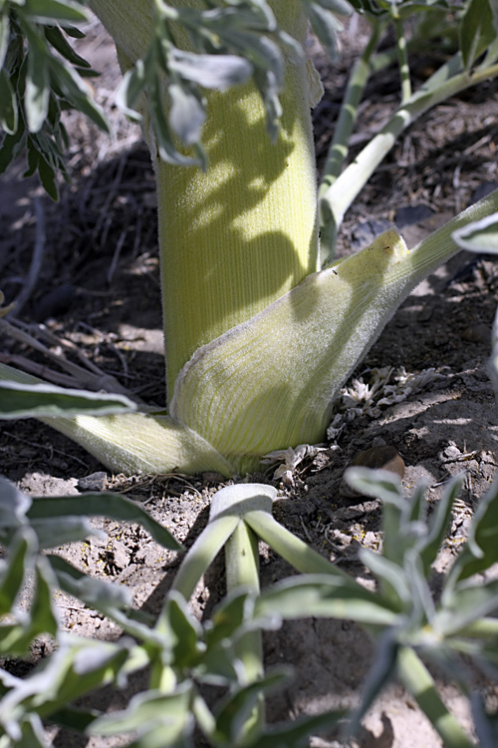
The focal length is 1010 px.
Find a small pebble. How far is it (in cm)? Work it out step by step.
Pixel: (374, 463)
Opposite edges: (339, 489), (397, 451)
Size in the image = √((397 - 339)² + (489 - 451)²) = 69 px
Actual size ≈ 3.1 cm
Distance from the camera = focal length · actual size / size in the image = 1010 · 3.1 / 69 = 45.4 cm
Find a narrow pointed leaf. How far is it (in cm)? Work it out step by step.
Pixel: (323, 600)
Opposite edges: (260, 595), (396, 613)
Size in the image = √((396 - 260)² + (613 - 595)²) = 137 px
Actual size ≈ 4.3 cm
Distance from the camera = focal length · actual size / size in the image = 1010 · 4.3 / 137 = 31.7 cm
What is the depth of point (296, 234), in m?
0.47
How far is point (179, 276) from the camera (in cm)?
47.9
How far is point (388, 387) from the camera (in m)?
0.52
